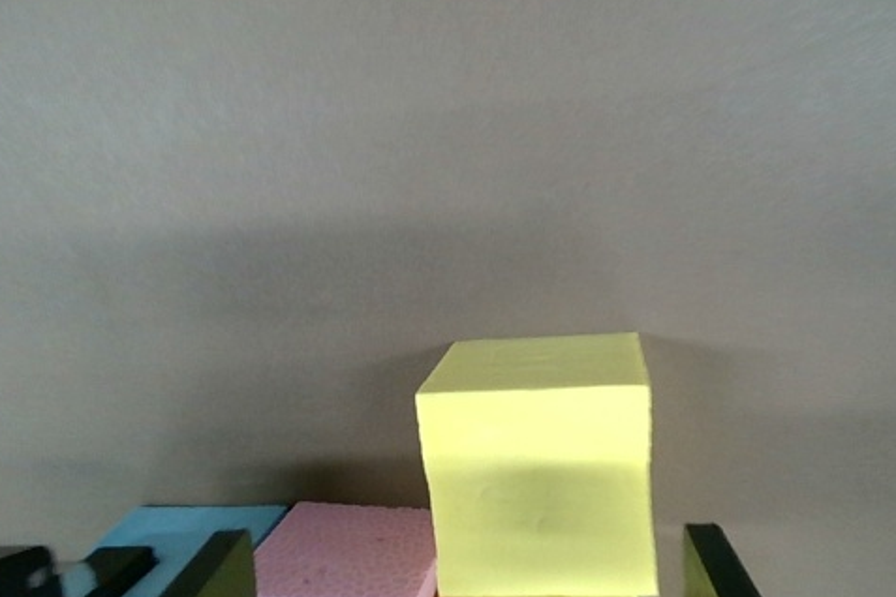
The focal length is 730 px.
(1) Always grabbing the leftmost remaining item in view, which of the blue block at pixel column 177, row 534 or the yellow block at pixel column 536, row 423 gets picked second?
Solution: The yellow block
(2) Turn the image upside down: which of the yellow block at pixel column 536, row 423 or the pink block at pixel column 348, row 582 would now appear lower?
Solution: The yellow block
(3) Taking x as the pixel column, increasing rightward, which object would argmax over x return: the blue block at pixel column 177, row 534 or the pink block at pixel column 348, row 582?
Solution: The pink block
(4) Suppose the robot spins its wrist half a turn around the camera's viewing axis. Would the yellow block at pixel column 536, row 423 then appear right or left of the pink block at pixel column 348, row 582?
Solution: Left
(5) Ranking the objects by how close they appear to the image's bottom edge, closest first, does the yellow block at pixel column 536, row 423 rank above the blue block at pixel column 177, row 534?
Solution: No
